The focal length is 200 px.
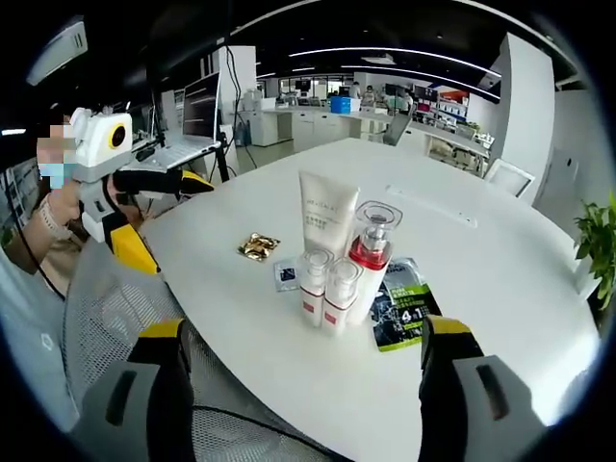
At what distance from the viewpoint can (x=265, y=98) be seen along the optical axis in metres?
3.008

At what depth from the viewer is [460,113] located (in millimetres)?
3396

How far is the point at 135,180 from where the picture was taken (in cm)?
16.6

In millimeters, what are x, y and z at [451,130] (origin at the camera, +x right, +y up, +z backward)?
(3205, 2206, -3189)

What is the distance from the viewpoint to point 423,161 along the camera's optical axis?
834mm

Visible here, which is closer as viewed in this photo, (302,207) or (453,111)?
(302,207)

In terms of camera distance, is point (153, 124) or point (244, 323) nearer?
point (244, 323)

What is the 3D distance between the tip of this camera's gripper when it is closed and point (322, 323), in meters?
0.113

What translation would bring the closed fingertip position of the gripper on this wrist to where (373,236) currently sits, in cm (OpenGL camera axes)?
(4.7, 5.1, -4.0)

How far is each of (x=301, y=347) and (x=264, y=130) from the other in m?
3.660

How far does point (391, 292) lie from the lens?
28.2 cm

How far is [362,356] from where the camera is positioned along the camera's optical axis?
8.24 inches

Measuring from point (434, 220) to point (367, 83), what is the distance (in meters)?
5.766

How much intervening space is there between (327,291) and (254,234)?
0.844 feet

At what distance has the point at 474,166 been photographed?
259.8 cm

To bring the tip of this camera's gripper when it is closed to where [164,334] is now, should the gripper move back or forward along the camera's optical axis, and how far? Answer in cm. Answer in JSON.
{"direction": "back", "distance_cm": 5.6}

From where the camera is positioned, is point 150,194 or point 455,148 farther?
point 455,148

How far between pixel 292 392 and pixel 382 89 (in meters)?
6.166

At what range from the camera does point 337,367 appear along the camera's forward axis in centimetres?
20.1

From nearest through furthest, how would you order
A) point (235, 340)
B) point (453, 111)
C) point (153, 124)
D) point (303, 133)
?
point (235, 340) < point (153, 124) < point (303, 133) < point (453, 111)

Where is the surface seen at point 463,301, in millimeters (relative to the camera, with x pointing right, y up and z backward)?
(266, -120, -250)

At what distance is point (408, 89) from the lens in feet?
12.432

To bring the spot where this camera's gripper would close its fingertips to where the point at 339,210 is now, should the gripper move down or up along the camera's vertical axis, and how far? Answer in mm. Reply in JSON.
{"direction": "up", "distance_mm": 73}

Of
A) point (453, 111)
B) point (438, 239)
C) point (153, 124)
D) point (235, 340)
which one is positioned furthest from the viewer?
point (453, 111)

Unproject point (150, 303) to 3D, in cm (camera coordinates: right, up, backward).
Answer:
(-24.6, -11.6, -23.6)

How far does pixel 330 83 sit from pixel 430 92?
2.700 metres

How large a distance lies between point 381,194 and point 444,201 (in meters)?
0.213
